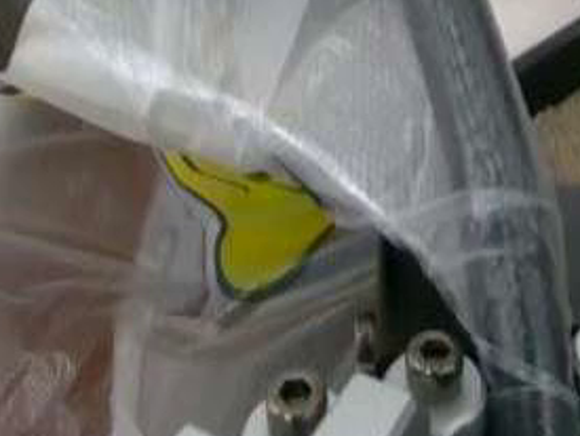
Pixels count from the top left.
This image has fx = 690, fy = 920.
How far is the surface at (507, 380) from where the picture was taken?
The distance between the lens and the surface at (507, 380) is 8.3 cm.

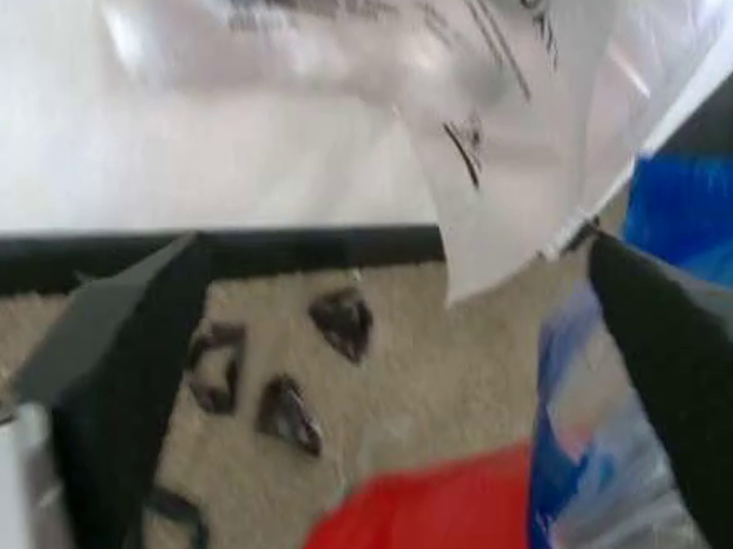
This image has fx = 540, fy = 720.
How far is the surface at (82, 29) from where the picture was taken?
The distance between the lens and the surface at (82, 29) is 27.5 cm.

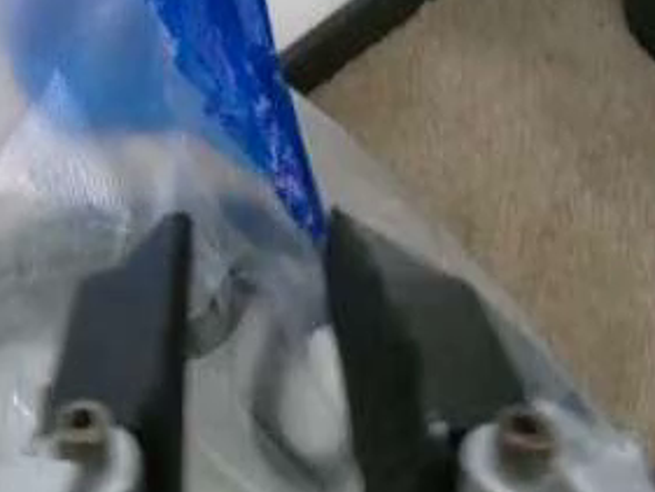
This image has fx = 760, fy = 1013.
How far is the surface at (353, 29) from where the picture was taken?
The distance between the lens and the surface at (353, 29) is 68.2 cm.

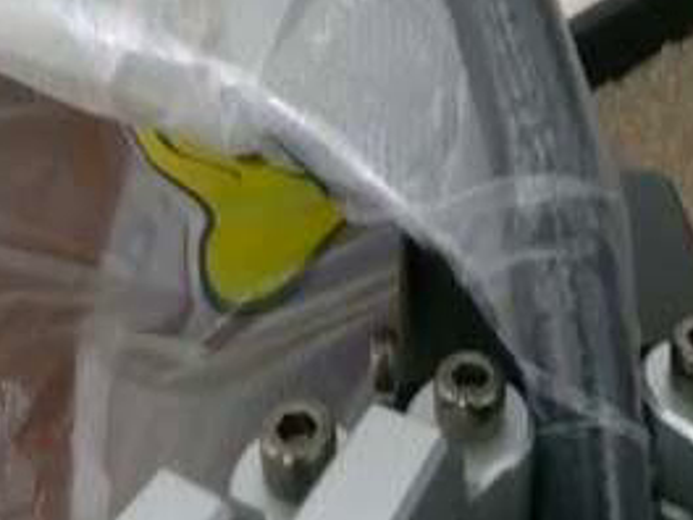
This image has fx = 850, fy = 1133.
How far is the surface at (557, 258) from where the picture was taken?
The distance between the lens and the surface at (557, 258) is 8.5 cm.

